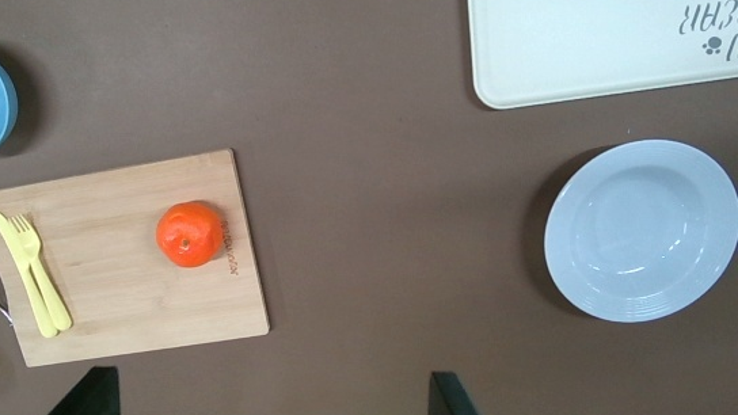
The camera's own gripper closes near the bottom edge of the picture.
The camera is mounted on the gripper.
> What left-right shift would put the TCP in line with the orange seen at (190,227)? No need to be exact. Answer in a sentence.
The TCP must translate sideways to align with the orange seen at (190,227), by 12 cm left.
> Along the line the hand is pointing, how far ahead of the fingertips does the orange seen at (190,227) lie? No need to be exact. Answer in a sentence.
Measured along the approach axis, the fingertips are short of the orange seen at (190,227) by 42 cm.
